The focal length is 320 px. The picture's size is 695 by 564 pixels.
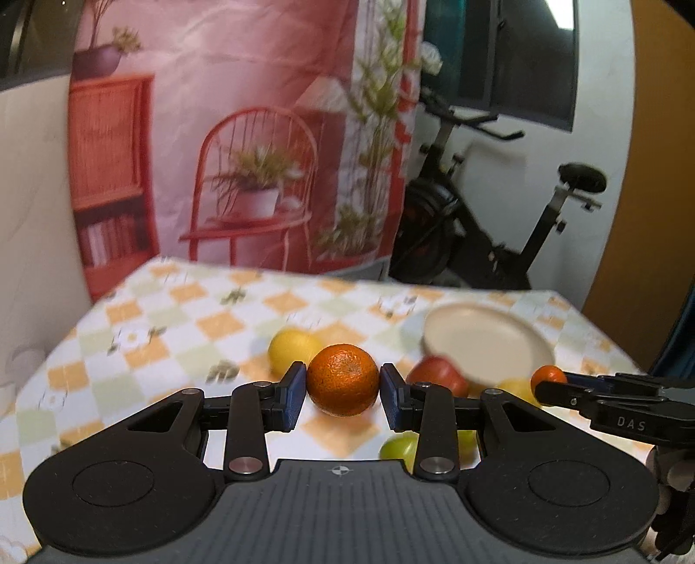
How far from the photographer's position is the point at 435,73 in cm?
149.9

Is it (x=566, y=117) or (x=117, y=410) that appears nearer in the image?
(x=117, y=410)

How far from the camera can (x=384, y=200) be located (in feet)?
4.340

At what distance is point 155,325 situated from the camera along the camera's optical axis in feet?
1.290

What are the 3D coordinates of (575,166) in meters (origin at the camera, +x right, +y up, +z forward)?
(0.800, 0.433, 0.838)

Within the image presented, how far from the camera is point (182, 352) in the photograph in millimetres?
356

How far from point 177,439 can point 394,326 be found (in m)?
0.416

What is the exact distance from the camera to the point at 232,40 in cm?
62.2

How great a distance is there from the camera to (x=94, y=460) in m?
0.049

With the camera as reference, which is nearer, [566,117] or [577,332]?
[577,332]

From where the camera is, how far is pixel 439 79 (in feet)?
5.083

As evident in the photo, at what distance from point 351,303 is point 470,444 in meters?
0.309

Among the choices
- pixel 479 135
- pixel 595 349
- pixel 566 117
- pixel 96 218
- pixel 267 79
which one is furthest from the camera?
pixel 479 135

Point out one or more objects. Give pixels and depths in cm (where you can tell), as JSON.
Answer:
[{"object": "lemon", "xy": [292, 349], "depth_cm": 32.2}, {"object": "checked tablecloth", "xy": [143, 347], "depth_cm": 34.8}, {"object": "tangerine", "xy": [342, 380], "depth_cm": 14.3}, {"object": "beige plate", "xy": [486, 347], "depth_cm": 42.6}, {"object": "red apple", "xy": [437, 377]}, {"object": "green apple", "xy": [399, 447], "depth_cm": 23.0}]

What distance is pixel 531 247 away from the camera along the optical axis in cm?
112.8

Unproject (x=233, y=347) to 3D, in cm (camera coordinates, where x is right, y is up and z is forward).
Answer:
(-13.2, -6.7, 38.0)

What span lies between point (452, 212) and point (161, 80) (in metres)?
1.216

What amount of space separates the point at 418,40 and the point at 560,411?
4.647 ft
